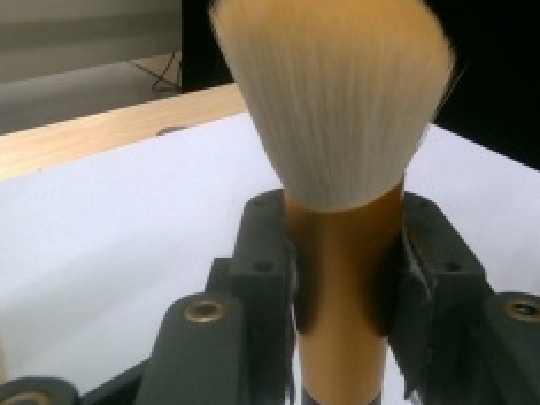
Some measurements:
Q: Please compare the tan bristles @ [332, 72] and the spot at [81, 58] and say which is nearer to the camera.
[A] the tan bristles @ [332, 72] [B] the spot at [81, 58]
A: A
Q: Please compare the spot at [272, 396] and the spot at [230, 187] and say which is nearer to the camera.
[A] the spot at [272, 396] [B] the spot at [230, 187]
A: A
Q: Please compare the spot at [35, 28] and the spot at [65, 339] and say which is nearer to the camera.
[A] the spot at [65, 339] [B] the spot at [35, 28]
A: A
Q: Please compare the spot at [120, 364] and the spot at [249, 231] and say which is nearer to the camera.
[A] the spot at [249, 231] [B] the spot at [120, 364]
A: A
